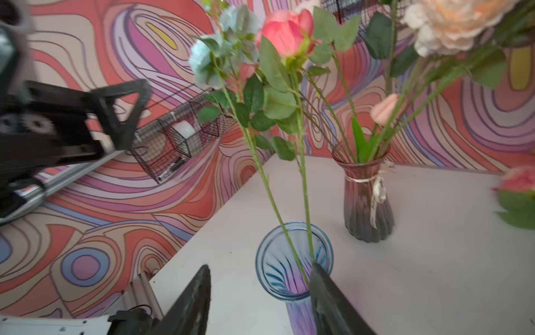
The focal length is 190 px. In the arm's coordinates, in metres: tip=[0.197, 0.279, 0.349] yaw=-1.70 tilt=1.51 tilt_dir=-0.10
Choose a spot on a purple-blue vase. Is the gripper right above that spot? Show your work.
Purple-blue vase: pixel (292, 261)
Going straight down, the gripper lands: below the image
Offset right in the image: about -0.009 m
Offset up in the image: about 0.116 m
Image right, in the arm's axes = (cos(yaw), sin(yaw)) = (cos(-1.70), sin(-1.70)) = (-0.129, -0.992)
Image up, in the arm's axes = (-sin(yaw), cos(yaw)) = (0.992, -0.129)
Move = offset right * image right + offset up * image up = -0.009 * (-0.129, -0.992) + 0.116 * (0.992, -0.129) = (0.116, -0.006) m
Goal = tip + move = (0.197, 0.279) + (0.116, -0.006) = (0.313, 0.273) m
Length of the move = sqrt(0.116^2 + (-0.006)^2) = 0.116 m
Lined up (within 0.02 m)? 0.116 >= 0.02, so no
